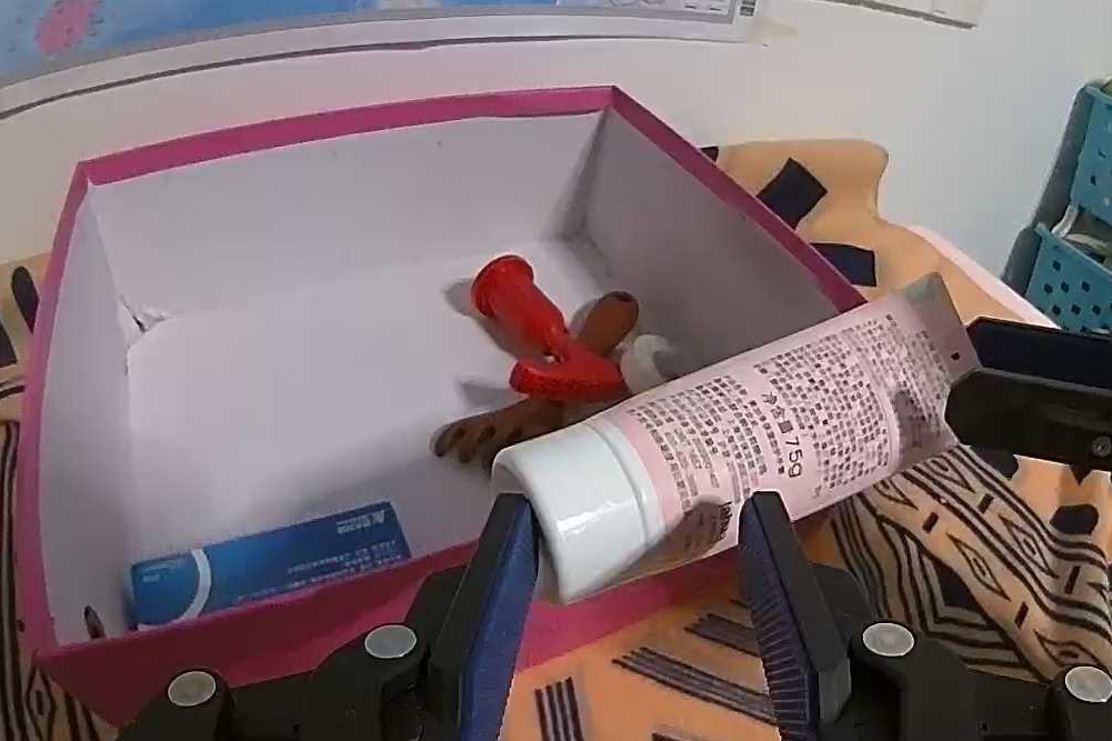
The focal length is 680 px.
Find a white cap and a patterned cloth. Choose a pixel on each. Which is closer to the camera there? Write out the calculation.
White cap: at (592, 514), depth ≈ 11.5 cm
Patterned cloth: at (653, 720), depth ≈ 21.7 cm
Comparison: 11.5 < 21.7
Answer: white cap
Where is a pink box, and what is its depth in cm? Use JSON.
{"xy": [259, 339], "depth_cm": 31.2}
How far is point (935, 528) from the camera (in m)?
0.307
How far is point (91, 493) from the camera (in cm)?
17.7
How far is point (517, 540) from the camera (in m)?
0.102
